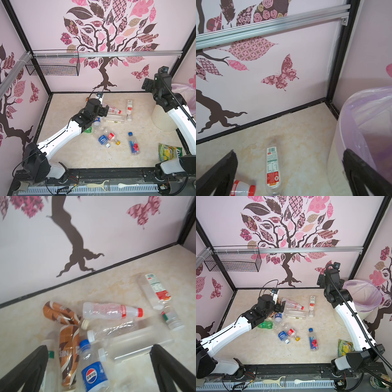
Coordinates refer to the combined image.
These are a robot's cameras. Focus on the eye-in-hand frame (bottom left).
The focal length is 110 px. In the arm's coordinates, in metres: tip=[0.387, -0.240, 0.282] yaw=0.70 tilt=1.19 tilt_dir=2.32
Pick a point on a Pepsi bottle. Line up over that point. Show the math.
Pepsi bottle: at (93, 374)
Spot straight below the gripper: (107, 378)
Offset right in the picture ≈ -0.032 m
Offset up in the picture ≈ 0.006 m
Picture right, in the arm's axes = (cos(yaw), sin(yaw)) = (cos(0.70), sin(0.70)) = (0.765, 0.644)
Picture up, in the arm's axes = (-sin(yaw), cos(yaw)) = (-0.644, 0.765)
Move = offset right × picture right + offset up × picture up = -0.032 × (0.765, 0.644) + 0.006 × (-0.644, 0.765) = (-0.028, -0.016) m
New position = tip + move = (0.387, -0.240) + (-0.028, -0.016) = (0.359, -0.256) m
Length of the move = √((-0.028)² + (-0.016)²) = 0.032 m
Lined up already (within 0.02 m)? 0.032 ≥ 0.02, so no
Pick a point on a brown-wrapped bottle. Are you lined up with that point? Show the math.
Brown-wrapped bottle: at (69, 353)
Spot straight below the gripper: (107, 378)
Offset right in the picture ≈ -0.099 m
Offset up in the picture ≈ 0.049 m
Picture right, in the arm's axes = (cos(yaw), sin(yaw)) = (cos(0.70), sin(0.70)) = (0.765, 0.644)
Picture up, in the arm's axes = (-sin(yaw), cos(yaw)) = (-0.644, 0.765)
Move = offset right × picture right + offset up × picture up = -0.099 × (0.765, 0.644) + 0.049 × (-0.644, 0.765) = (-0.107, -0.026) m
New position = tip + move = (0.387, -0.240) + (-0.107, -0.026) = (0.280, -0.266) m
Length of the move = √((-0.107)² + (-0.026)²) = 0.110 m
Lined up (within 0.02 m)? 0.110 ≥ 0.02, so no
